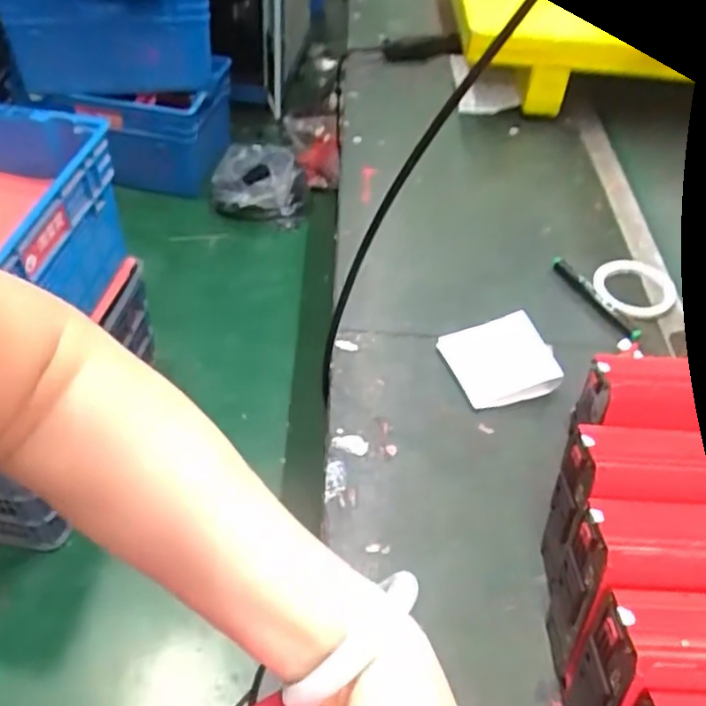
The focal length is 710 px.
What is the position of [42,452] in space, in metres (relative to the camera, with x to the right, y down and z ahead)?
(-0.129, 0.041, 0.293)

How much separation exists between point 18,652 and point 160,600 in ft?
0.872

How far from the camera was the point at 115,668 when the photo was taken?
4.196 ft

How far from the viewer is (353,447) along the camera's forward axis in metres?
0.698

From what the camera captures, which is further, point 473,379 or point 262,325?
point 262,325

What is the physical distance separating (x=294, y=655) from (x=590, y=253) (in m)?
0.736

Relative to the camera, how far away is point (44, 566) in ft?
4.416

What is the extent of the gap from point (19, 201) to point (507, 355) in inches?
38.48

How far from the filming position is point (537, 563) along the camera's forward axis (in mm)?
627

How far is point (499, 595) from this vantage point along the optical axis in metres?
0.607

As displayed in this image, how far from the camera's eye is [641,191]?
3.758 feet

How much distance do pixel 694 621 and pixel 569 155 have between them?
78.1cm

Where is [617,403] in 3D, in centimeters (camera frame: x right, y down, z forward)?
(21.3, 4.0, 56.9)

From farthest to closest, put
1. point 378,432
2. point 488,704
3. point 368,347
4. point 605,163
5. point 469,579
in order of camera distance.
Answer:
point 605,163
point 368,347
point 378,432
point 469,579
point 488,704

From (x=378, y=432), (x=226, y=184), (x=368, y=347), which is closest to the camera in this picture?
(x=378, y=432)

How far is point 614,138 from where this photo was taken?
112.1 centimetres

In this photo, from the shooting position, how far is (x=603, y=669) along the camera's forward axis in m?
0.466

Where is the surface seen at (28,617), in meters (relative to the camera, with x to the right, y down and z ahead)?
(-0.599, 0.489, 1.305)

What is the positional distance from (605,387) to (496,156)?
1.943 feet

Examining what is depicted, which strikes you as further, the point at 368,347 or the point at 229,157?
the point at 229,157

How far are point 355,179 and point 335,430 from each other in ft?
1.614

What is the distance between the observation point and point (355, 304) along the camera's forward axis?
32.38 inches

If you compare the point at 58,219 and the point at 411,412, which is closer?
the point at 411,412
